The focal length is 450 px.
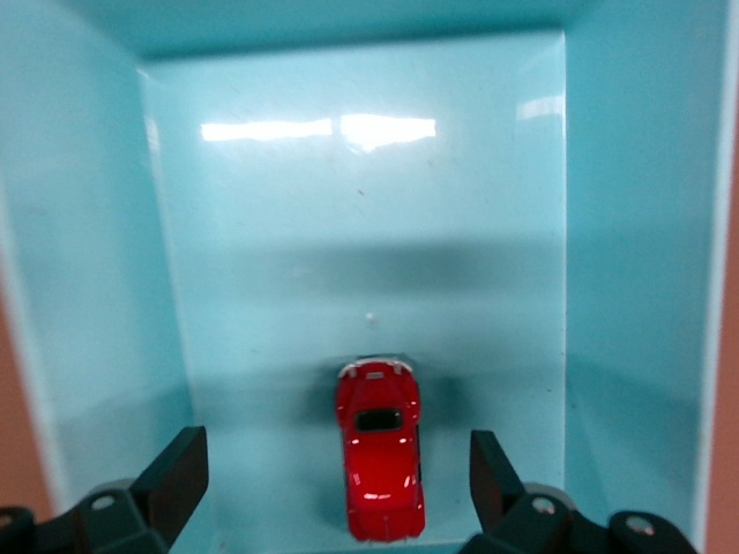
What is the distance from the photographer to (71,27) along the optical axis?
181mm

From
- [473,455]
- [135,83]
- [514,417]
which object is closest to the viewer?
[473,455]

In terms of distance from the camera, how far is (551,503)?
4.06 inches

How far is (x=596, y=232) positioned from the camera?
0.707ft

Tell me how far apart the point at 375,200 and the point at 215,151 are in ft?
0.292

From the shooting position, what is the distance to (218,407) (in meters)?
0.264

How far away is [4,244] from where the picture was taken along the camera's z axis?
0.148 meters

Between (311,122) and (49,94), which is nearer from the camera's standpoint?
(49,94)

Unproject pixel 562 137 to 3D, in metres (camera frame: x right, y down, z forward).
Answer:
(0.101, -0.075, 0.236)

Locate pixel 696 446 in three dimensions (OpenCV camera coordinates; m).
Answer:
(0.118, 0.061, 0.161)

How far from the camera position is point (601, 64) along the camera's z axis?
19.8 cm

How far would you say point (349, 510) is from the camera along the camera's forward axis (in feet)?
0.770

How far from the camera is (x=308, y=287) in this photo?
25.1 centimetres

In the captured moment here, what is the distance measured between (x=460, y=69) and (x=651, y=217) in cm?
11.9

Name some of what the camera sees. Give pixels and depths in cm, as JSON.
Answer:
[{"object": "toy", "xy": [379, 463], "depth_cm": 22.6}, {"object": "box walls", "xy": [628, 231], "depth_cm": 18.9}]

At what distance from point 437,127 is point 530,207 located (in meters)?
0.067

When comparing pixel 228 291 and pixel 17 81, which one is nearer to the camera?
pixel 17 81

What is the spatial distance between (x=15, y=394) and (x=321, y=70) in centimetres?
25.7
